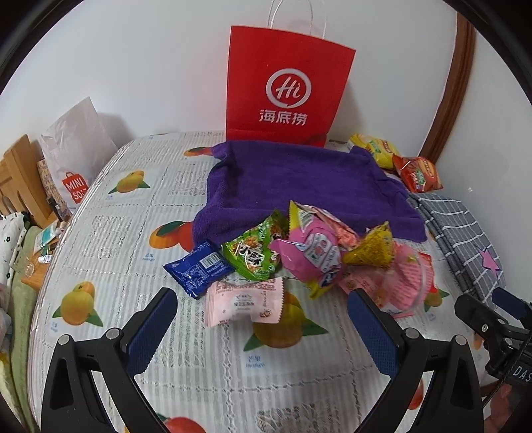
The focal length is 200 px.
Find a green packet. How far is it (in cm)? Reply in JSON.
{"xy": [256, 253], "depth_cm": 22.1}
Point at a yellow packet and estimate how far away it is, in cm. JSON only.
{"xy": [370, 250], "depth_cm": 21.0}
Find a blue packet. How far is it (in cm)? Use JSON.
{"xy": [196, 268], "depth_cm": 20.6}
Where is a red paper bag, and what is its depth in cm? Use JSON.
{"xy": [285, 90], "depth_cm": 31.2}
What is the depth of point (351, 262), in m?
0.23
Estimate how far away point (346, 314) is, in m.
0.20
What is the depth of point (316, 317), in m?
0.20
